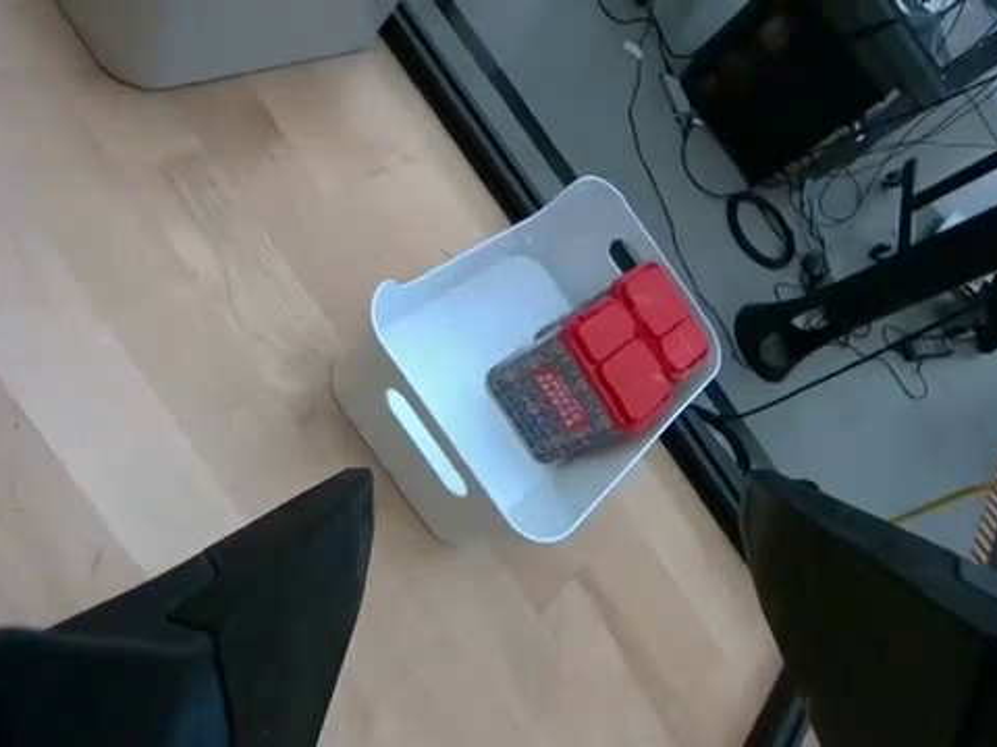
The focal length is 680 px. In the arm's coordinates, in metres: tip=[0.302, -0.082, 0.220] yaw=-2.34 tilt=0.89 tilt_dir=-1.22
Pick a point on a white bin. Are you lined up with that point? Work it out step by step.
White bin: pixel (455, 318)
Going straight down, the gripper lands at: (273, 605)
Error right in the image ≈ 0.085 m
Error up in the image ≈ 0.167 m
Image right, in the arm's axes = (cos(yaw), sin(yaw)) = (cos(-2.34), sin(-2.34)) = (-0.696, -0.718)
Image up, in the arm's axes = (-sin(yaw), cos(yaw)) = (0.718, -0.696)
Move = error right * image right + error up * image up = 0.085 * (-0.696, -0.718) + 0.167 * (0.718, -0.696) = (0.061, -0.177) m
New position = tip + move = (0.302, -0.082) + (0.061, -0.177) = (0.363, -0.259) m
Distance to move = sqrt(0.061^2 + (-0.177)^2) = 0.187 m
Lined up (within 0.02 m)? 0.187 >= 0.02, so no
